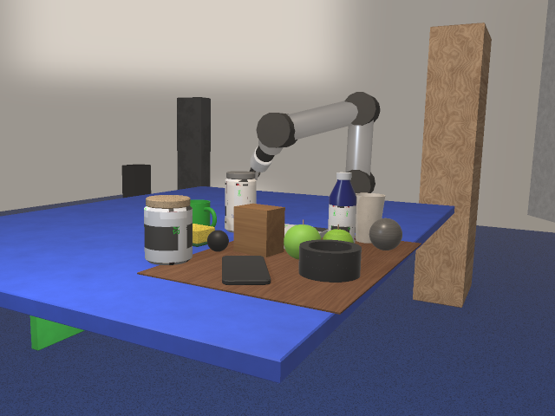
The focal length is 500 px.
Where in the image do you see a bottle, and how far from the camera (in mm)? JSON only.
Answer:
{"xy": [342, 205], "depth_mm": 1002}

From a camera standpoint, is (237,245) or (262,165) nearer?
(237,245)

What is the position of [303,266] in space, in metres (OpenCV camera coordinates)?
(0.042, 0.097, 0.839)

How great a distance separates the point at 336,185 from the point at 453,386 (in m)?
1.172

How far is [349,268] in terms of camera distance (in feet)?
2.685

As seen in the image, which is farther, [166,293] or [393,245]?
[393,245]

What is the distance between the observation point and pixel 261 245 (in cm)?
96.7

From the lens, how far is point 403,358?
2.036m

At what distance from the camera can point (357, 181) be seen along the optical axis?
4.695ft

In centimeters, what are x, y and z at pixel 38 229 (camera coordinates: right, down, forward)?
(-57.2, 5.1, 119.2)

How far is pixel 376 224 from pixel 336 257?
0.250m

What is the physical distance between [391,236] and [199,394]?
102.7 cm

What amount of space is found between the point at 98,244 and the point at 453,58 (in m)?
2.093

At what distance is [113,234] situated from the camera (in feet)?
3.784

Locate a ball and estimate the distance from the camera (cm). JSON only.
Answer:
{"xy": [218, 240], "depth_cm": 97.9}

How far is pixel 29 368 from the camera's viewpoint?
1849 millimetres

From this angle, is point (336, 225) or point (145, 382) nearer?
point (336, 225)

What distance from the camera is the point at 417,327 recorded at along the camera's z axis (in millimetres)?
2371

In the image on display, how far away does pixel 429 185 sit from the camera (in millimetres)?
2645

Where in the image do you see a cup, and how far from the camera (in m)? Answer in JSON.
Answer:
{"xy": [368, 214], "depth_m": 1.098}

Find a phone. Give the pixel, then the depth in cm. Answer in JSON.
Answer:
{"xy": [244, 270], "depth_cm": 83.9}
